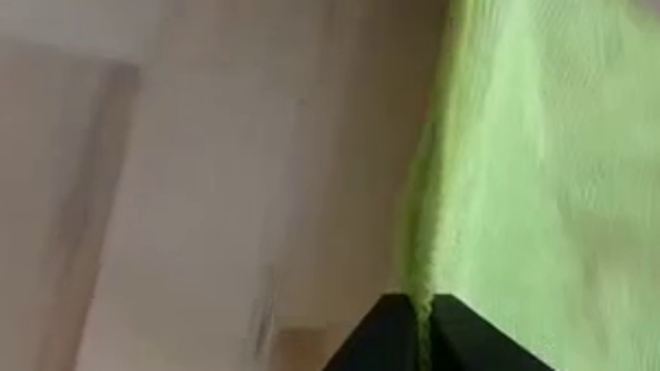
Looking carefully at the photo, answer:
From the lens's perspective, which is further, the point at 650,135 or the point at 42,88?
the point at 650,135

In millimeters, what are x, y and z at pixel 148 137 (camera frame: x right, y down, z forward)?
(-44, -12, 175)

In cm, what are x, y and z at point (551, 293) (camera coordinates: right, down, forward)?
(6.0, 2.9, 19.1)

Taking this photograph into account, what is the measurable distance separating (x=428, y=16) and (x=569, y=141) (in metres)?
0.054

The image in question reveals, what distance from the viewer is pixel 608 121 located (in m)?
0.209

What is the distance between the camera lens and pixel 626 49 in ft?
0.711

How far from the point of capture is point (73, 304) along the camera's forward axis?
0.163m

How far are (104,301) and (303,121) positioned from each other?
6.6 cm

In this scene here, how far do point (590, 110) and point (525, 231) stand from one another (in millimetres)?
45

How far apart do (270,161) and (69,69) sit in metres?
0.053

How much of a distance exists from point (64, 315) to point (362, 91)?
0.305ft

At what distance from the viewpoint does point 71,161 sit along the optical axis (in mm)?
170

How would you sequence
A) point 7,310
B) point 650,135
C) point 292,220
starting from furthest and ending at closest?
point 650,135 → point 292,220 → point 7,310

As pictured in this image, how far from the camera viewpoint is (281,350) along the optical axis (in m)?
0.172

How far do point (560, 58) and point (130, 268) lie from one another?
135 mm

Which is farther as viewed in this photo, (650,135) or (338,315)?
(650,135)

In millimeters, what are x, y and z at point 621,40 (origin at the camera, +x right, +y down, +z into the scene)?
(90, -44, 217)

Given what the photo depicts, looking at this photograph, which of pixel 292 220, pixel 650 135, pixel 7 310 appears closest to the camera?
pixel 7 310

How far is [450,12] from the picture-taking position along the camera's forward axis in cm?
20.0

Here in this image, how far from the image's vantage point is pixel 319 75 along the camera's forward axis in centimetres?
19.0

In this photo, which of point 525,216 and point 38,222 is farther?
point 525,216

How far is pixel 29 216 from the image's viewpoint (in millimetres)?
165

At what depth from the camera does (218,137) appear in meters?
0.180
